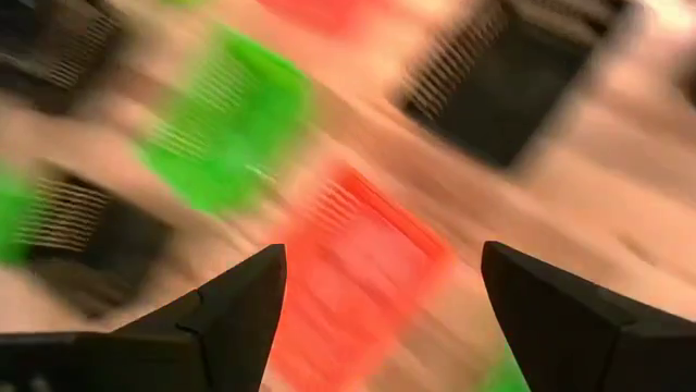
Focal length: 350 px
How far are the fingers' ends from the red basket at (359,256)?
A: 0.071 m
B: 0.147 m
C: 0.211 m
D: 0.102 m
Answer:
C
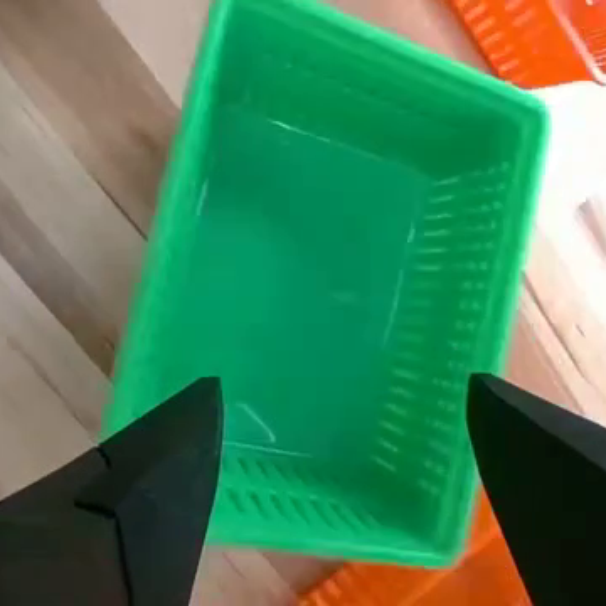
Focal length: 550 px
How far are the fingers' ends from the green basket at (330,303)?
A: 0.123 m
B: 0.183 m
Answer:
A
